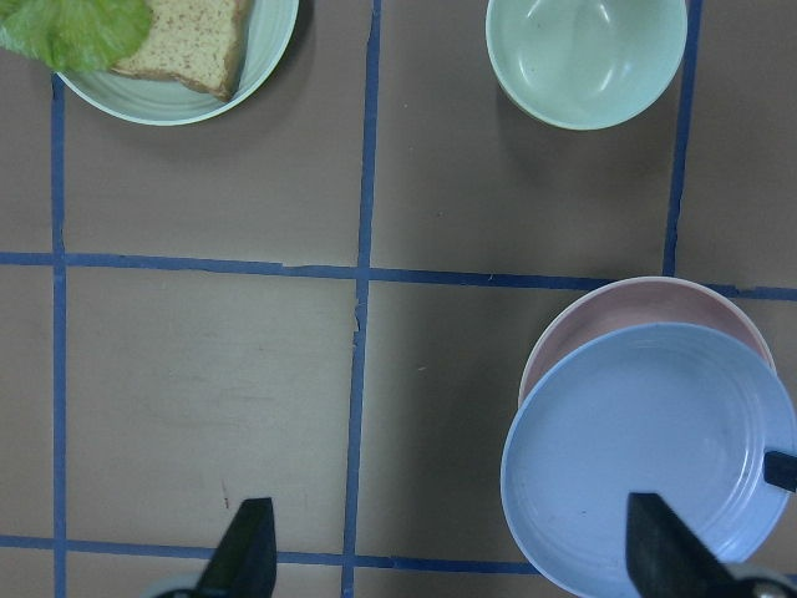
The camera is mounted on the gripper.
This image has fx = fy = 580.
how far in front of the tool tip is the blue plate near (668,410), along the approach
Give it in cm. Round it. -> approximately 24 centimetres
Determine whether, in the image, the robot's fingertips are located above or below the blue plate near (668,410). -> below
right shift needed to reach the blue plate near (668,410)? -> yes
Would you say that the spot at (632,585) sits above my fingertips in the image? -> no
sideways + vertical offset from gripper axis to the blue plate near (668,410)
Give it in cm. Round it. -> 17 centimetres to the right, then 5 centimetres down
